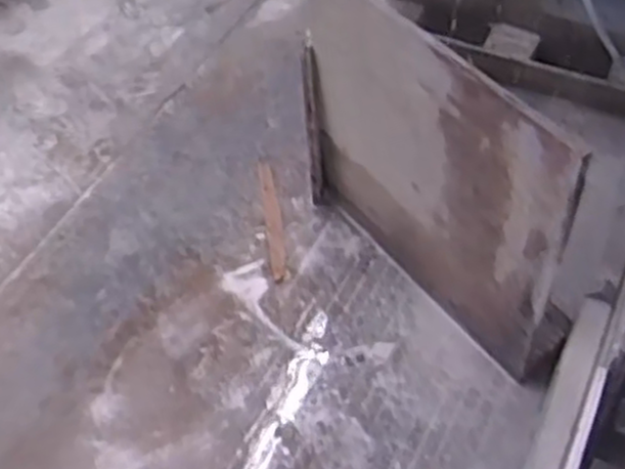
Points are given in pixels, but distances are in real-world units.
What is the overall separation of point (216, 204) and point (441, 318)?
0.510 meters

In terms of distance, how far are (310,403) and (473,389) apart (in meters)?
0.286

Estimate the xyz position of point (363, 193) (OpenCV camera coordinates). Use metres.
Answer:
(0.096, -0.078, 1.496)

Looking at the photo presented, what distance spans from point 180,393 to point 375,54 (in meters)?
0.682

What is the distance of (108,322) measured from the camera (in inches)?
59.04

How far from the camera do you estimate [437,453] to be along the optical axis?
1.341 metres

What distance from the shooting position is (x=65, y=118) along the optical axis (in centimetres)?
183.1

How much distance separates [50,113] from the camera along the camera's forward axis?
183.9 cm

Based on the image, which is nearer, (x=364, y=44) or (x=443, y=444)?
(x=364, y=44)

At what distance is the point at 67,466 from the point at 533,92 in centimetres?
123.6

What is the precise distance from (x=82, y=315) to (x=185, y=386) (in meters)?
0.247

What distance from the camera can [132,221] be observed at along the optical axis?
163.8cm

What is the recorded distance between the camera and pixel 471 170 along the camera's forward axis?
45.12 inches

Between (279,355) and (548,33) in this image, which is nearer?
(279,355)

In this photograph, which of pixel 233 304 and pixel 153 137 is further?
pixel 153 137

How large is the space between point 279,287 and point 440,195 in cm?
42.5

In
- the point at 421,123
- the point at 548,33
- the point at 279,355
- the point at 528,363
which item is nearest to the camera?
the point at 421,123

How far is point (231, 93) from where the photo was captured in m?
1.863

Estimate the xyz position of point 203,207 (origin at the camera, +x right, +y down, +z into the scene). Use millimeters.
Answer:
(-222, -55, 1634)

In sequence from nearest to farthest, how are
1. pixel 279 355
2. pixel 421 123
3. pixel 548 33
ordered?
pixel 421 123 → pixel 279 355 → pixel 548 33

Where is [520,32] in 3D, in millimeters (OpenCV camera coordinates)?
(466, -454, 1784)

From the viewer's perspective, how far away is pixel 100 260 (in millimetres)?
1584

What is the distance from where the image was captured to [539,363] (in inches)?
52.08
